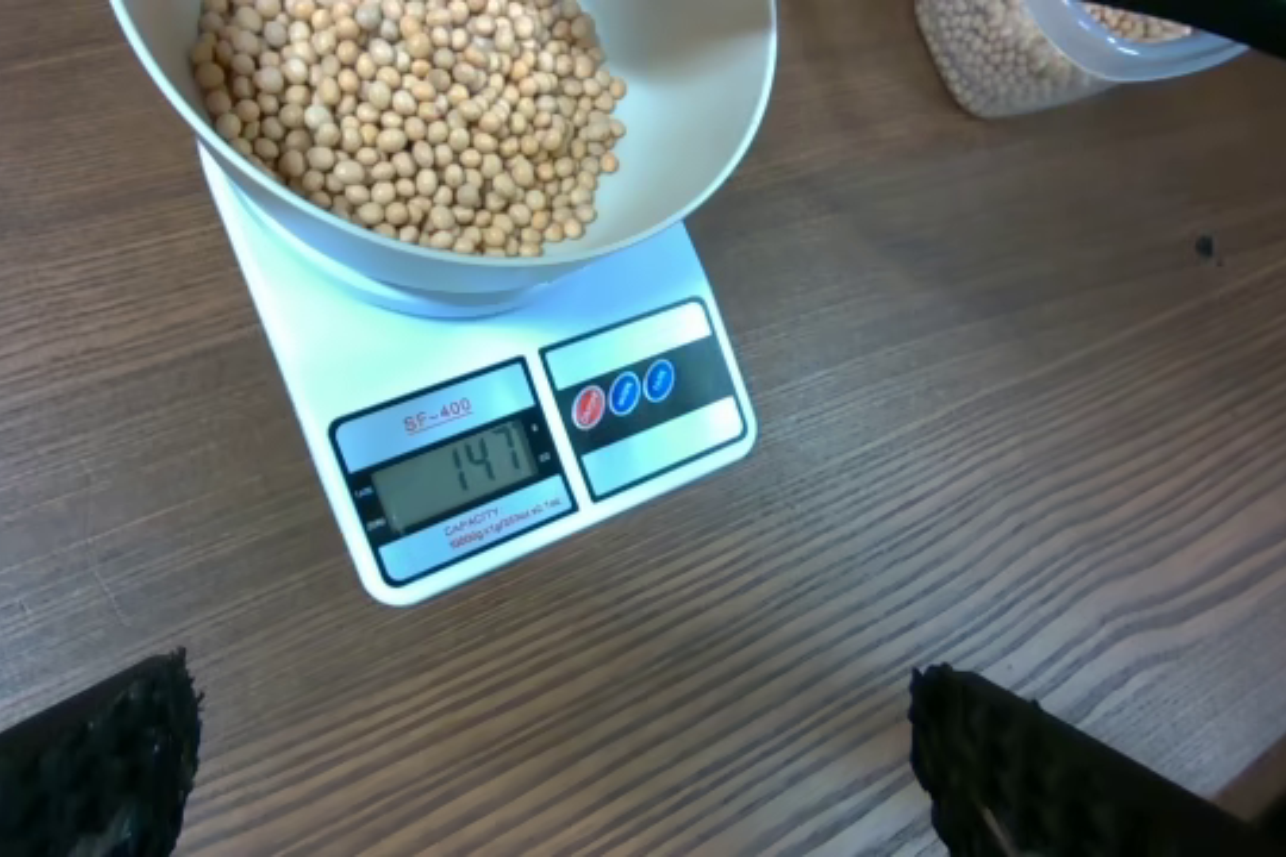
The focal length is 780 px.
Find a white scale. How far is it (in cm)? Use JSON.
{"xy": [515, 415], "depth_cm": 25.7}
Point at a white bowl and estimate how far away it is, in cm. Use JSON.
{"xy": [691, 48], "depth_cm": 23.9}
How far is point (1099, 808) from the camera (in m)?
0.067
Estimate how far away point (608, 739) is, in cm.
26.7
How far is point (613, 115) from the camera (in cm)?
26.2
